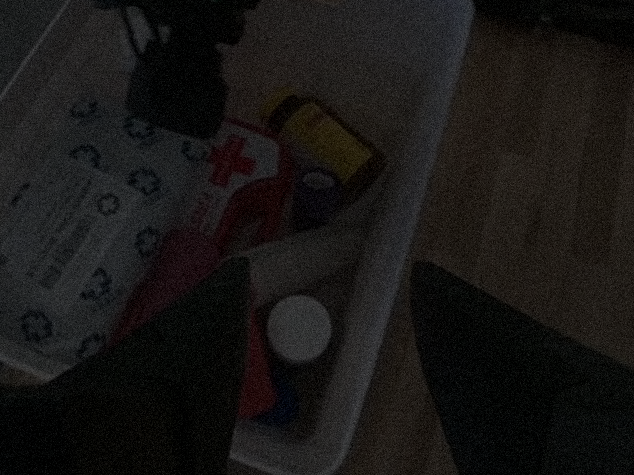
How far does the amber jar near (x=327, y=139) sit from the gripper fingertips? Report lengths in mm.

405

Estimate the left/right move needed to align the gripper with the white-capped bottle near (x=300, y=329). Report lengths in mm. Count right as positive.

-5

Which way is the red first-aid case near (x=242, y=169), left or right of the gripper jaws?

left

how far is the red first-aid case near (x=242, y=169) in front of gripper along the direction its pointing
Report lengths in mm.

366

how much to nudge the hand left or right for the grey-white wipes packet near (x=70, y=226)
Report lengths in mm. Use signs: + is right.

-173

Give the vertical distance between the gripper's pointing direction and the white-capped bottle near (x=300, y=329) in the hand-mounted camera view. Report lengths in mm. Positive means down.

176

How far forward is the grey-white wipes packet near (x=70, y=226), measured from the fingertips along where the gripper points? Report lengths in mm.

245

